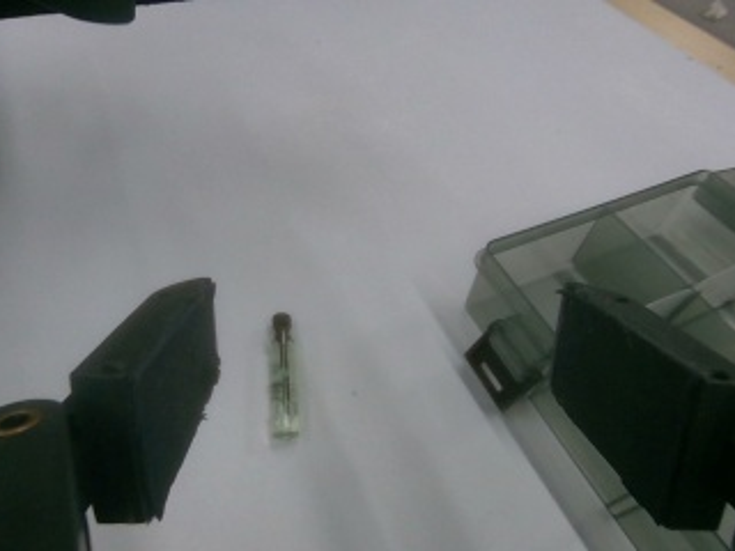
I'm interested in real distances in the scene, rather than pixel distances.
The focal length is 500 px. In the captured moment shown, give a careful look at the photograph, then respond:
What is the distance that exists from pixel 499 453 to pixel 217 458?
0.104m

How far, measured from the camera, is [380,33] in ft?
1.220

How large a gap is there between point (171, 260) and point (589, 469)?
192 mm

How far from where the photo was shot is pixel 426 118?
1.031ft

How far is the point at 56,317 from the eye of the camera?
204 mm

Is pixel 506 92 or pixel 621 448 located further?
pixel 506 92

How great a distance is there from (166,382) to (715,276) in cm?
20.3

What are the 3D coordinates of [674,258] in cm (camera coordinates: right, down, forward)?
(15.4, -0.9, 25.9)

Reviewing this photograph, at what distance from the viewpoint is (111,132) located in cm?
27.7

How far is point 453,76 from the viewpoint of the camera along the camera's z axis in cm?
34.5

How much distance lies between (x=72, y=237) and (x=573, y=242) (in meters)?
0.232

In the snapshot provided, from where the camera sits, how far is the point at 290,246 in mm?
240

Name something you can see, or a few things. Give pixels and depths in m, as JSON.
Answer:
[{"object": "vial", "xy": [283, 379], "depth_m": 0.196}]

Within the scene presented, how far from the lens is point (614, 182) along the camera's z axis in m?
0.294

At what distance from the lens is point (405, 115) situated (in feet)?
1.028

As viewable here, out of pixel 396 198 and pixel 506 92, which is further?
pixel 506 92

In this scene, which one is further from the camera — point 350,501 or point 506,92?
point 506,92

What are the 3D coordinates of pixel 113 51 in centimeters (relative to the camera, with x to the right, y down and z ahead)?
(-17.0, -15.1, 32.4)
